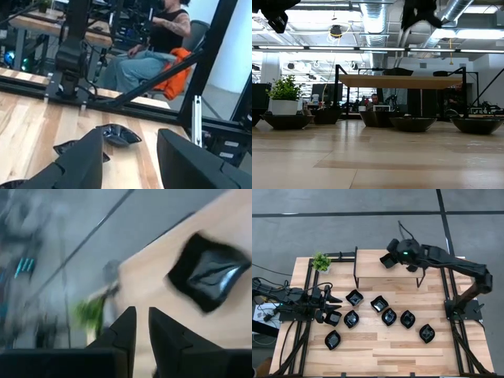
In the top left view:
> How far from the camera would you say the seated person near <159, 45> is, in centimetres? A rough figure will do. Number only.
237
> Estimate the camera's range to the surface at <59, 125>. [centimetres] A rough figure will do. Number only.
63
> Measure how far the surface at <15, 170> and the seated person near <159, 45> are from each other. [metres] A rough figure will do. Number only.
2.06
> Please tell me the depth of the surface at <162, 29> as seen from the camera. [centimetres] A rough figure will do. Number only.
232
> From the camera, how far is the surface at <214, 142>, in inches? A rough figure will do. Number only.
33
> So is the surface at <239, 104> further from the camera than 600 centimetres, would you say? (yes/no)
No.
